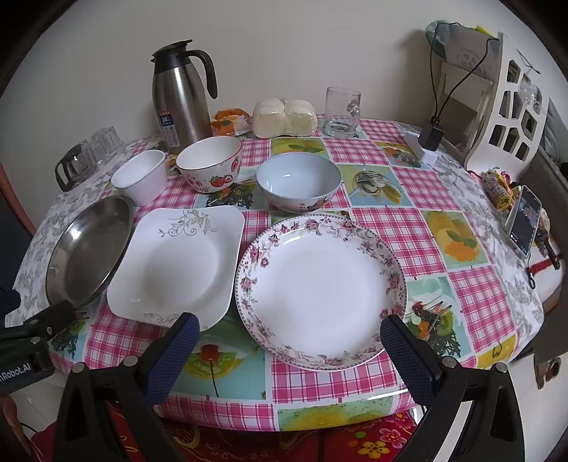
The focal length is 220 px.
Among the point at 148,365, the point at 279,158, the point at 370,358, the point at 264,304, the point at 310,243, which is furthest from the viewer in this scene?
the point at 279,158

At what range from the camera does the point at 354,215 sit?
308 mm

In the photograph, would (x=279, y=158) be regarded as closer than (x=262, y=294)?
No

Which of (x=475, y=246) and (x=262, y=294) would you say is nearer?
(x=262, y=294)

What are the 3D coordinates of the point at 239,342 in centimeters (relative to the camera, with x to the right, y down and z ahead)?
(-4.9, 9.3, 20.4)

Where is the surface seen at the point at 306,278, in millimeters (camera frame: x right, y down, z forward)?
(20, 31, 242)

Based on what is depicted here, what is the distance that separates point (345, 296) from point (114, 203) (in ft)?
1.372

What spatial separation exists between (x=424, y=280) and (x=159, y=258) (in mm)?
353

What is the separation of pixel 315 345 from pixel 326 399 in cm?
5.6

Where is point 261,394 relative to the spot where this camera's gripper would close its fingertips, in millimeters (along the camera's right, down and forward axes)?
(-26, 96, 41)

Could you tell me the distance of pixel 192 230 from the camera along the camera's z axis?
28.2 centimetres

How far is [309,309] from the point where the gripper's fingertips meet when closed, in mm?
98

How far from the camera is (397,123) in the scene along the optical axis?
0.540 metres

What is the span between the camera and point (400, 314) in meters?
0.190

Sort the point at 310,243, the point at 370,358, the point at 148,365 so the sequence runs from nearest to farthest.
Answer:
the point at 148,365 → the point at 370,358 → the point at 310,243

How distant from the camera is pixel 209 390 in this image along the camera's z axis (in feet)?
0.554

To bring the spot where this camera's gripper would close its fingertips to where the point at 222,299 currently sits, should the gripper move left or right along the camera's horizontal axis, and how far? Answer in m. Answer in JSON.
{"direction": "left", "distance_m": 0.066}

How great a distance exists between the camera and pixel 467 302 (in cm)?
21.7

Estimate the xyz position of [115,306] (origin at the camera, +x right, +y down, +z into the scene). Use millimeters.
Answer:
(-201, 65, 190)

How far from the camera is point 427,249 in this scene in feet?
0.887

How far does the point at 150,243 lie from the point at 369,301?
0.294 meters

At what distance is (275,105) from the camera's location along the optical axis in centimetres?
42.5

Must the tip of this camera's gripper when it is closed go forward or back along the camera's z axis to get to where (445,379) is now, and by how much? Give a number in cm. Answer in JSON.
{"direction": "back", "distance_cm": 7.8}

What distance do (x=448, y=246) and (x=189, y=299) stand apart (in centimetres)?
36.9

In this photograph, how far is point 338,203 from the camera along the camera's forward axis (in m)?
0.322

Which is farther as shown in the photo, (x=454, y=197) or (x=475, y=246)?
(x=454, y=197)

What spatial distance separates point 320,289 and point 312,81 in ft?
1.956
